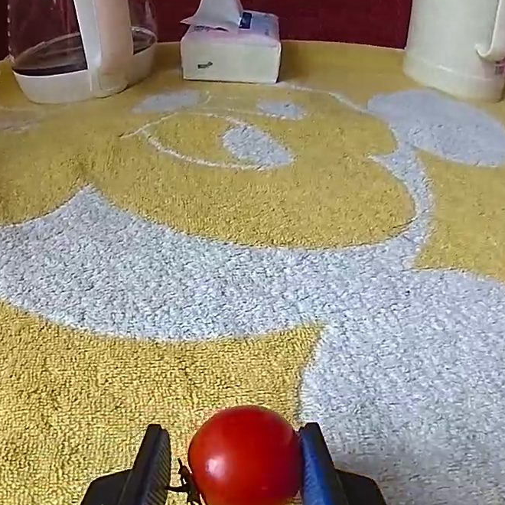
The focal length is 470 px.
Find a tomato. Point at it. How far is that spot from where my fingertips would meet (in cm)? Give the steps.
Where the fingertips would meet: pixel (231, 439), depth ≈ 13.1 cm
Tomato: pixel (243, 455), depth ≈ 10.5 cm
Forward = object depth − fingertip depth = 10.5 − 13.1 = -2.6 cm
Right of the fingertips ≈ 0.3 cm
Down from the fingertips ≈ -0.3 cm
Total distance = √(forward² + right² + down²) = √((-2.6)² + 0.3² + (-0.3)²) = 2.6 cm
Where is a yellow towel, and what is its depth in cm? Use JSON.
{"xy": [438, 279], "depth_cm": 21.5}
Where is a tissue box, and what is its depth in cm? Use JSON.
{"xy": [247, 51], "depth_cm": 38.6}
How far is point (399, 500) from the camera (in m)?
0.137
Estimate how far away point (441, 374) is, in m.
0.175
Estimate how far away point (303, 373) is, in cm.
17.8
